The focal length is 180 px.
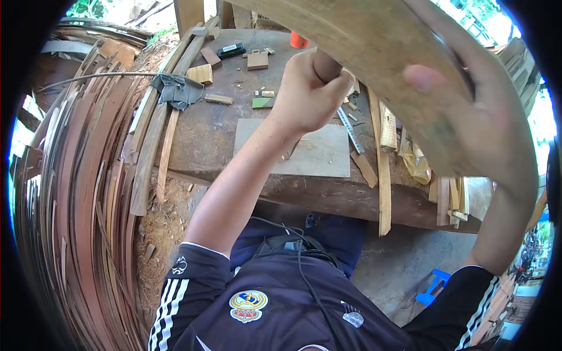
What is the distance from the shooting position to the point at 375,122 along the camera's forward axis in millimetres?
506

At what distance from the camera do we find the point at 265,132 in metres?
0.208

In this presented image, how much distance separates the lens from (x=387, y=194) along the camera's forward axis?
45.8cm

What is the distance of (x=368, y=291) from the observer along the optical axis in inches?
41.80

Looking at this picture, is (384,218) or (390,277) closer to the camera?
(384,218)

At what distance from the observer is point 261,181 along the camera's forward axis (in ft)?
0.798

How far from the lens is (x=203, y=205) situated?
0.249 metres

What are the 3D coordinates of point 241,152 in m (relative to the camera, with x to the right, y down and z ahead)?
(-0.054, -0.036, 0.225)

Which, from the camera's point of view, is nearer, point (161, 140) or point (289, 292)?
point (289, 292)

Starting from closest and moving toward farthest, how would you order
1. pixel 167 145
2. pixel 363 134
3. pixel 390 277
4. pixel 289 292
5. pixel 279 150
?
pixel 279 150
pixel 289 292
pixel 167 145
pixel 363 134
pixel 390 277

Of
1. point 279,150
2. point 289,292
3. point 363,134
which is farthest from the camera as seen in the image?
point 363,134

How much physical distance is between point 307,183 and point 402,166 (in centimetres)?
33.3

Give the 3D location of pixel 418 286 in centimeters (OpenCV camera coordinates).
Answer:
(119.1, 93.8, 105.5)

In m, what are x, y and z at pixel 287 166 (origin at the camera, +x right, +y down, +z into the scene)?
(0.007, -0.036, 0.447)

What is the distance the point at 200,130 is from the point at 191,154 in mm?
75

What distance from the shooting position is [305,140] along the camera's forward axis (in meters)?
0.466

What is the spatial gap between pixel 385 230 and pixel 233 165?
1.448 ft

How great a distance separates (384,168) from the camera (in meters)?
0.478

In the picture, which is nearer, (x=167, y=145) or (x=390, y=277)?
(x=167, y=145)

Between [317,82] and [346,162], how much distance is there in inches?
12.96

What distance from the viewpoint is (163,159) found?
0.426 m

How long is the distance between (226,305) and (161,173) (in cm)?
39.1

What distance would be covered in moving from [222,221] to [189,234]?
0.230 ft
